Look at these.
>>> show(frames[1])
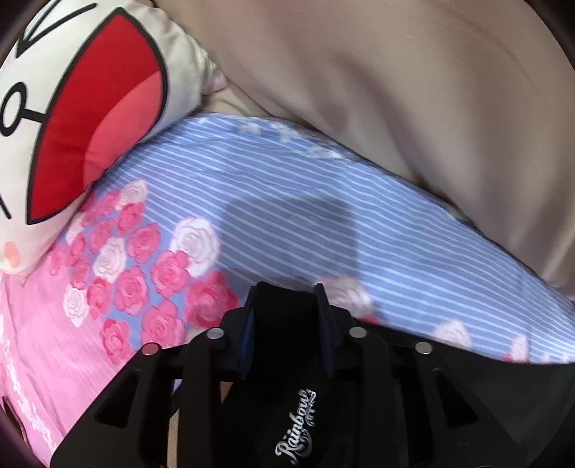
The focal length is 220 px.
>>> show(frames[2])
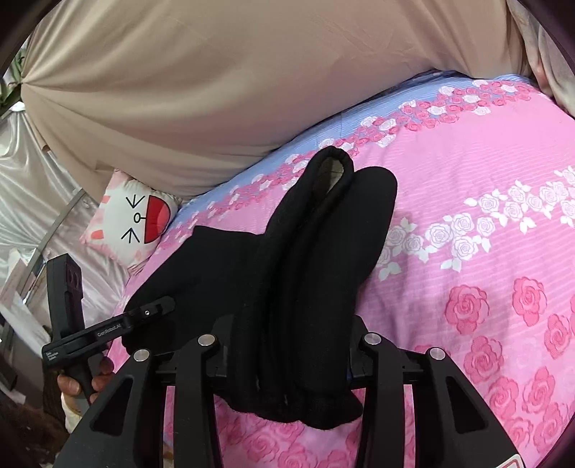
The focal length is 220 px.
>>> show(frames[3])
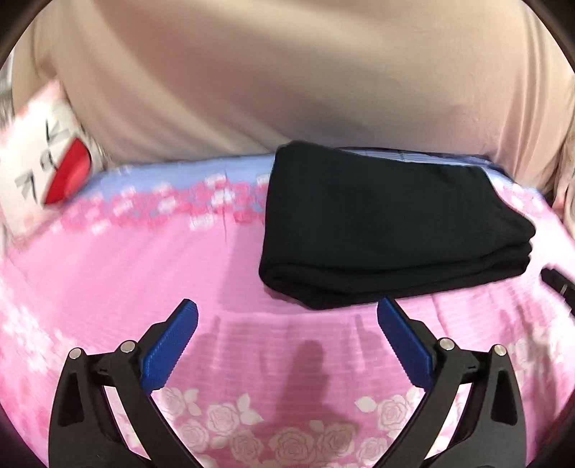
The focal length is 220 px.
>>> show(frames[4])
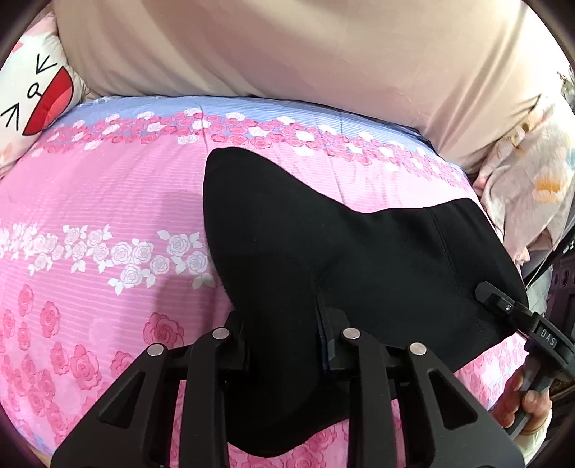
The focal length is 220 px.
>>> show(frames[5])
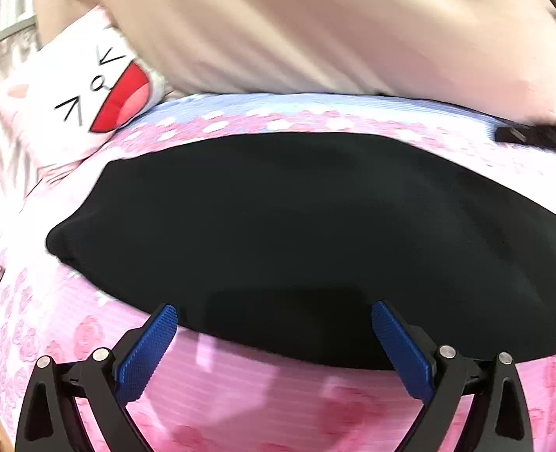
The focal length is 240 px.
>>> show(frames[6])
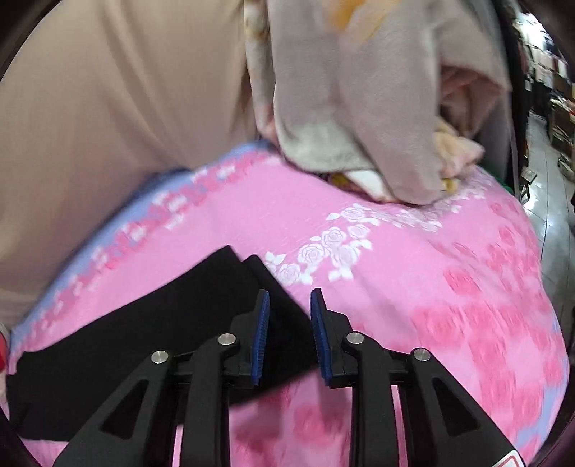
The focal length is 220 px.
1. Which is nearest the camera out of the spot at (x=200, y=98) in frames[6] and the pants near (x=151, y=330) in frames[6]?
The pants near (x=151, y=330) in frames[6]
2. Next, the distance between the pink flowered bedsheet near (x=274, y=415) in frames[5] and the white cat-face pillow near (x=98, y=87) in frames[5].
22.6 inches
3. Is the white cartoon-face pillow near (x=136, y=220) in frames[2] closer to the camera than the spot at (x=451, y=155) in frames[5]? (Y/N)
N
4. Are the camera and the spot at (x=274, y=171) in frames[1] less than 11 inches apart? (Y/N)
Y
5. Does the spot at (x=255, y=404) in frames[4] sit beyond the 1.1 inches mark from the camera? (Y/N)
Y
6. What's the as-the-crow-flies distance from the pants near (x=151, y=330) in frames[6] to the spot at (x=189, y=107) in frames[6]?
14.3 inches
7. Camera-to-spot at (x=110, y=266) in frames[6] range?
11.5 inches
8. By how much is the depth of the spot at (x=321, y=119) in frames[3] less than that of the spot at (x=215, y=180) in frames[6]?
2.9 inches
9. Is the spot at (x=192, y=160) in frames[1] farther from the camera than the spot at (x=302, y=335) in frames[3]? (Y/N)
Y
